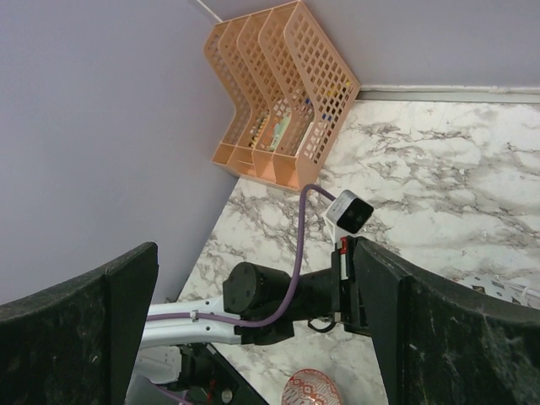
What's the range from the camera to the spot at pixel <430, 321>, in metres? 0.082 m
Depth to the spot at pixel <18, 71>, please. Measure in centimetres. 64.9 cm
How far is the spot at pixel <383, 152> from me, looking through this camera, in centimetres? 71.8 cm
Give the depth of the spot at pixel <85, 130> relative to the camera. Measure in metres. 0.749 m
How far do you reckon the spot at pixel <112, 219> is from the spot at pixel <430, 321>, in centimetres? 87.7 cm
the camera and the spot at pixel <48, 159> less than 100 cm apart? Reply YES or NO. YES
